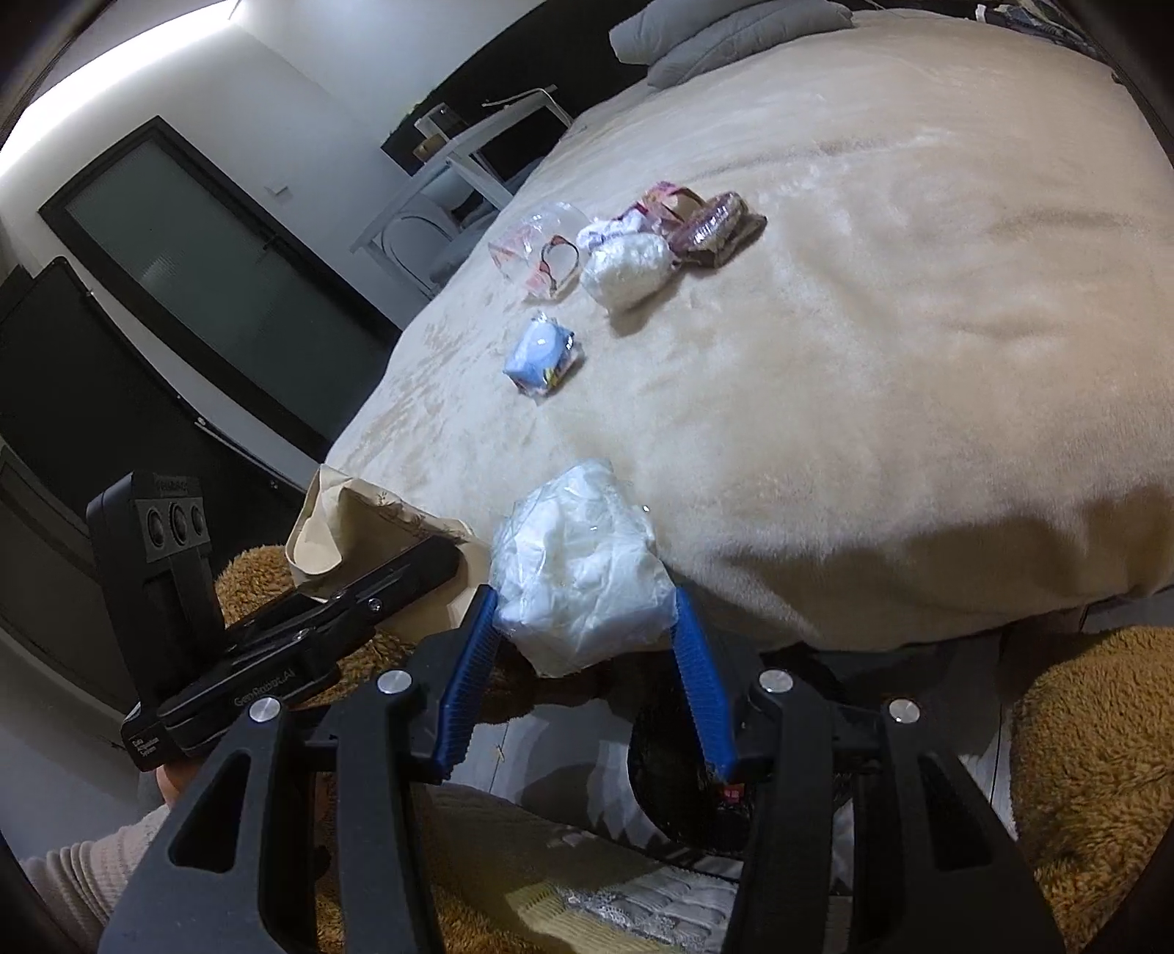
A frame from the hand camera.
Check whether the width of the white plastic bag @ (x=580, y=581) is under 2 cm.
No.

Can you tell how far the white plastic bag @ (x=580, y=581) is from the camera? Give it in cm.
Around 10.8 cm.

